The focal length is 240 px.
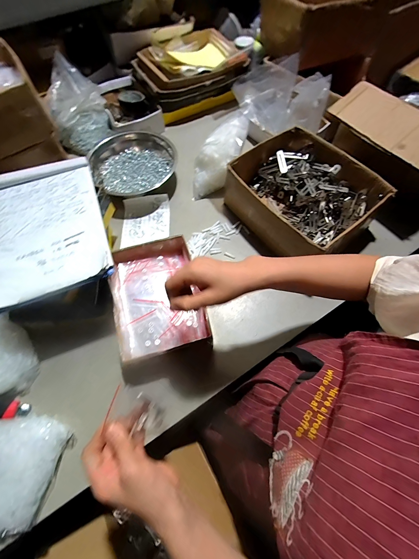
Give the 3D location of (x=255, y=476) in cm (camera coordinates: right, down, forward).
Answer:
(6.7, 28.8, 35.7)

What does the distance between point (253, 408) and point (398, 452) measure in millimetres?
229

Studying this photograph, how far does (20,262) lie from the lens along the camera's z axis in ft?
1.42

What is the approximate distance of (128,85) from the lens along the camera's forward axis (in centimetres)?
83.2

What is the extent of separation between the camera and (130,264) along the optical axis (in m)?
0.56

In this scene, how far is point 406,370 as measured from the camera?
0.694 ft

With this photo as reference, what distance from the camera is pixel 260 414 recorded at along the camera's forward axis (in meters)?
0.37

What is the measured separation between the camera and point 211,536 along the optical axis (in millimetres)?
283

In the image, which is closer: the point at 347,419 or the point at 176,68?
the point at 347,419

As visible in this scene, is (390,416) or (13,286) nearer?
(390,416)

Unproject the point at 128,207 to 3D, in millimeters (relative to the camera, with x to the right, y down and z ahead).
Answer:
(-221, -195, 668)

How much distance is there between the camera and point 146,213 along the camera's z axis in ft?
2.22

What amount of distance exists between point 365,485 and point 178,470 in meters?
0.45

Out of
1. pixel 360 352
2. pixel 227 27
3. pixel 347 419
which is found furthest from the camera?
pixel 227 27

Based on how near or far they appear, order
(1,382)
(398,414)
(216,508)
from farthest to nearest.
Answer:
(216,508) > (1,382) > (398,414)

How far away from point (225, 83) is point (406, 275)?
864 mm

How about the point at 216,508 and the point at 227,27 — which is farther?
the point at 227,27

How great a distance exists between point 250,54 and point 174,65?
251 mm

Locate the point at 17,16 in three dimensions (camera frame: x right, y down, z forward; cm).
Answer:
(-50.4, -68.8, 64.1)

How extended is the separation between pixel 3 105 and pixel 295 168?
0.69 meters

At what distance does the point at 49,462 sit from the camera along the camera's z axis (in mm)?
412

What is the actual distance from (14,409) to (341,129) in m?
0.96

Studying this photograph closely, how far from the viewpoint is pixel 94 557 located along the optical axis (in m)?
0.51
